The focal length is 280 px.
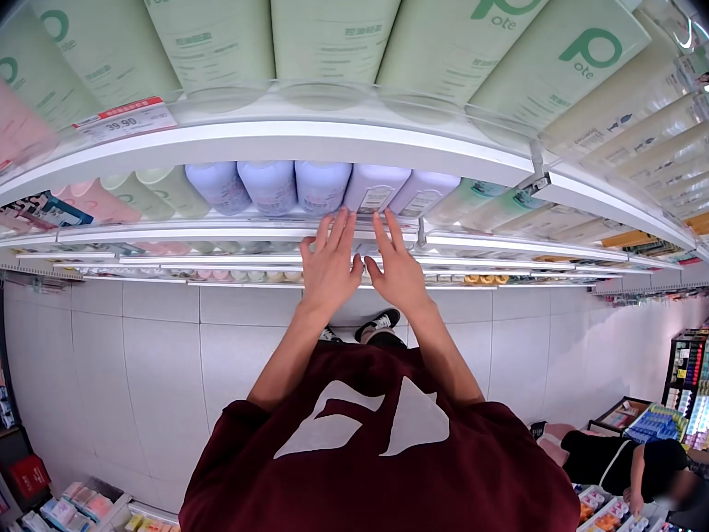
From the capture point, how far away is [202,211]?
1.556ft

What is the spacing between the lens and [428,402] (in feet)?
0.97

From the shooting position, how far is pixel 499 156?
205 mm

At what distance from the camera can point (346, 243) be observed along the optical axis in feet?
1.46

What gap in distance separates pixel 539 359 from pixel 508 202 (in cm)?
187.0

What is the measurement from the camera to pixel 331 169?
1.125ft

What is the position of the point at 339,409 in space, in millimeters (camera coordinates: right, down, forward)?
(-18, 173, 309)

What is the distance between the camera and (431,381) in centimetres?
41.7

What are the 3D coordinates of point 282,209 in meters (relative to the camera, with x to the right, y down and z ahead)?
(-0.119, -0.094, 0.454)

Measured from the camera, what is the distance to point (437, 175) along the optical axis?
0.35 meters

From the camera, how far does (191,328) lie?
137.1 cm

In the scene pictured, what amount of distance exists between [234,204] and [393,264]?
0.28m

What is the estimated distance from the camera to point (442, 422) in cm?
25.8

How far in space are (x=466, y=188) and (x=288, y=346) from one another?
0.35 metres

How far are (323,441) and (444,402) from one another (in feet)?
0.67

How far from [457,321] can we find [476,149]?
168.6 cm

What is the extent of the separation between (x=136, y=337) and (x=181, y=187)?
148.6 centimetres

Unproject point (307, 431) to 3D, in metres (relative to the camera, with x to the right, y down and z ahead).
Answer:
(-0.053, 0.185, 0.273)
